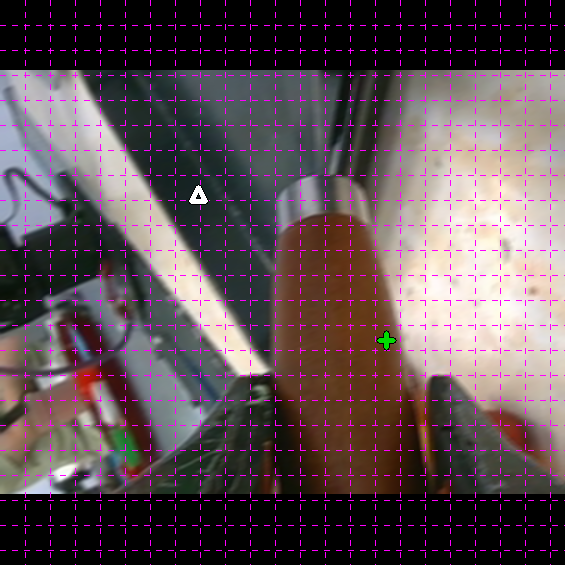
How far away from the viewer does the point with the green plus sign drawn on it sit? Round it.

5 in.

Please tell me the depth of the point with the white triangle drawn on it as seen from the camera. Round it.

16 in.

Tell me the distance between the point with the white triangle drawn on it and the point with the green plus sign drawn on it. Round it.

11 in.

